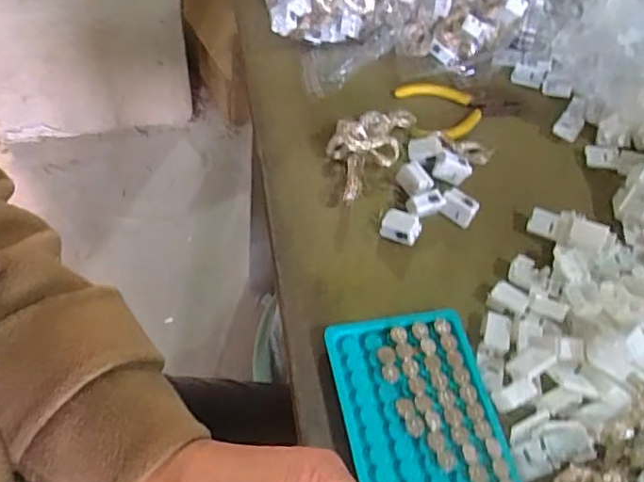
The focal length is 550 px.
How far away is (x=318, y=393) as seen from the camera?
348 mm

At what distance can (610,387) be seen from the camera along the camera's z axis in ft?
1.118

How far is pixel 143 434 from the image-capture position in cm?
22.6

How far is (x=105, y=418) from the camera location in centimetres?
22.7

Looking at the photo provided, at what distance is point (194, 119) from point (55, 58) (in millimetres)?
351

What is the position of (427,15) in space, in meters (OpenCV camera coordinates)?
(0.094, -0.203, 0.494)

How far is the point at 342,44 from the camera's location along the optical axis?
1.632 ft

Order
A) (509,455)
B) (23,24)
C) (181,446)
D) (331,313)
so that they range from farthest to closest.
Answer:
(23,24) → (331,313) → (509,455) → (181,446)

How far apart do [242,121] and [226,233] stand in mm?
298

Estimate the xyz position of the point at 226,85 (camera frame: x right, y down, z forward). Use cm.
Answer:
(-22.0, -36.0, 125.4)

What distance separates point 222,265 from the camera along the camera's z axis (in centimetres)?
120.9

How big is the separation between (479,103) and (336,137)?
14.7cm

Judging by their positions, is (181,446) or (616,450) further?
(616,450)

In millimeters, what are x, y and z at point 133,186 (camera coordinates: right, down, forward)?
(-450, -129, 1287)

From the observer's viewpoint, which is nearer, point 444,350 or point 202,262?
point 444,350

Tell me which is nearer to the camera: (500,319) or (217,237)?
(500,319)

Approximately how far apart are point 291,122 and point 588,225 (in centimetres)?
24.7

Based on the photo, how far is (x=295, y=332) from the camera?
367 mm

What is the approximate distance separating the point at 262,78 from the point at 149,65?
2.630ft

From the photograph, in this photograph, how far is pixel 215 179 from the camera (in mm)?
1315

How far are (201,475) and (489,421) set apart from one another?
7.59 inches

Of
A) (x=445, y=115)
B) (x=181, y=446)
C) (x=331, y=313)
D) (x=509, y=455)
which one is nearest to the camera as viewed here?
(x=181, y=446)

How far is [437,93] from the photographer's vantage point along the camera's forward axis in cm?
50.0
